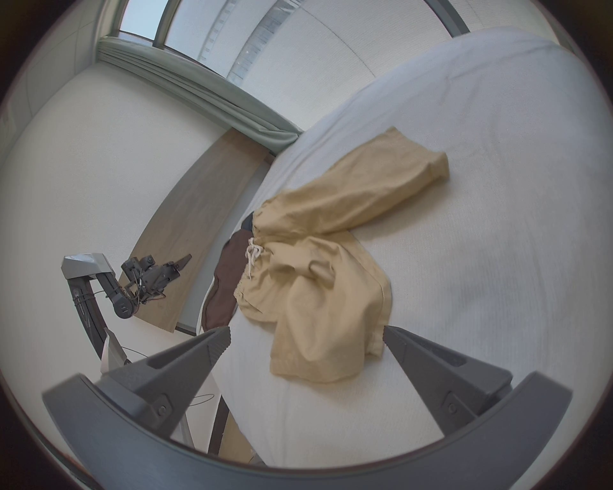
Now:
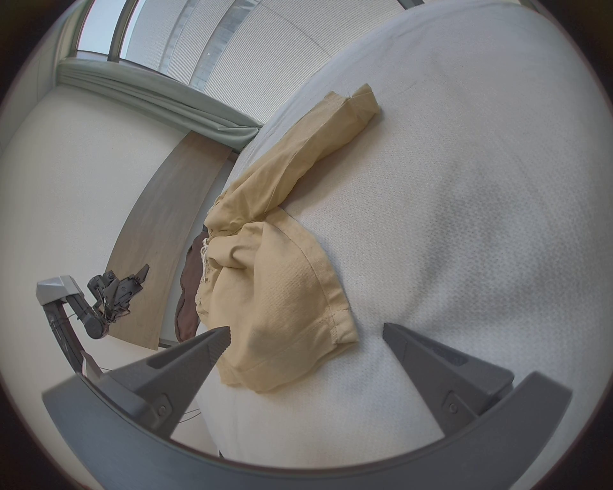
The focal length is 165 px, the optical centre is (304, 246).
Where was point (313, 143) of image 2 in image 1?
[397, 191]
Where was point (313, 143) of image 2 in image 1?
[398, 191]
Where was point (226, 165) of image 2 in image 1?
[263, 165]
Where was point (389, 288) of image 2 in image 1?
[446, 305]
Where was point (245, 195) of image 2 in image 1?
[318, 213]
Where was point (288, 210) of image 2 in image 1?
[355, 234]
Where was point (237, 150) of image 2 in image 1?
[273, 153]
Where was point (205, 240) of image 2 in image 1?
[252, 240]
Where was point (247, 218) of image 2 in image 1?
[311, 231]
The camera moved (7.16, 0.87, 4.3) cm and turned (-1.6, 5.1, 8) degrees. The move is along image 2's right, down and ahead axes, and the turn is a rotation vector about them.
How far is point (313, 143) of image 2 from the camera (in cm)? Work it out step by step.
In image 1: (398, 191)
Lens distortion: too large to triangulate
Depth ≈ 12.6 cm
